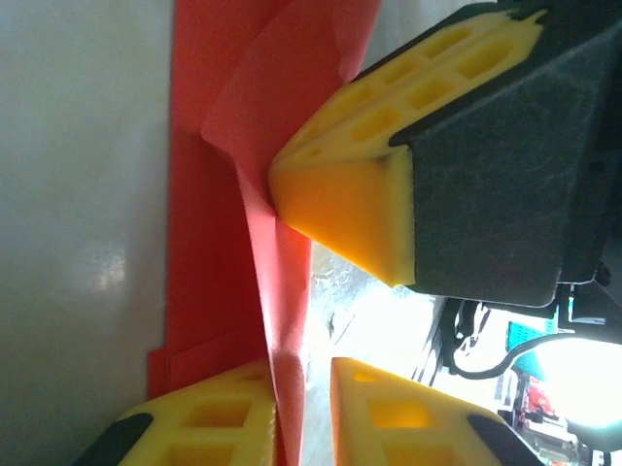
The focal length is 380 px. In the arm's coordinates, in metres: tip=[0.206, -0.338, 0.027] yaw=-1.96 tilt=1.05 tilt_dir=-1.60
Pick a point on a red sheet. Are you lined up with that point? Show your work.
Red sheet: at (258, 65)
Going straight down, the gripper lands at: (302, 373)
Offset right in the image ~ -0.002 m
Offset up in the image ~ 0.075 m
Image right, in the arm's axes = (cos(yaw), sin(yaw)) = (cos(-1.96), sin(-1.96)) = (-0.379, -0.925)
Image up, in the arm's axes = (-sin(yaw), cos(yaw)) = (0.925, -0.379)
Move = offset right * image right + offset up * image up = -0.002 * (-0.379, -0.925) + 0.075 * (0.925, -0.379) = (0.070, -0.027) m
Target = tip + move = (0.206, -0.338) + (0.070, -0.027) = (0.276, -0.365) m
Distance to move = sqrt(0.070**2 + (-0.027)**2) = 0.075 m
Lined up (within 0.02 m)? 0.075 >= 0.02, so no
